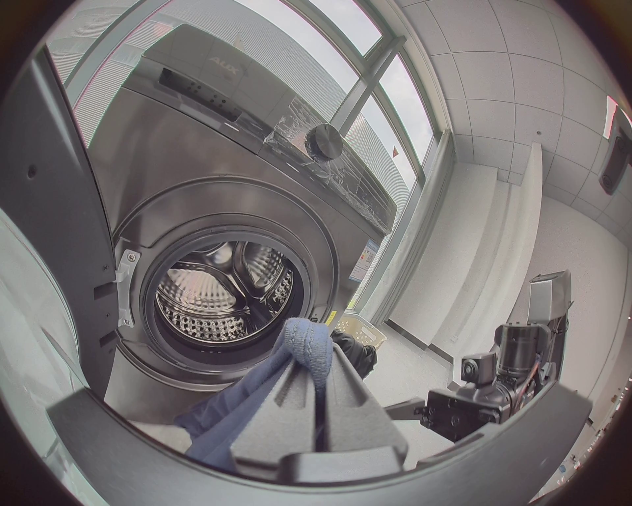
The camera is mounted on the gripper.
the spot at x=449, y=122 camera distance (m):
1.54
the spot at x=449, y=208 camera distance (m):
2.02
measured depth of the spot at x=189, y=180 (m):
0.17
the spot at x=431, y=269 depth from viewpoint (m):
2.03
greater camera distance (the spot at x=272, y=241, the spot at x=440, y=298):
spot at x=440, y=298
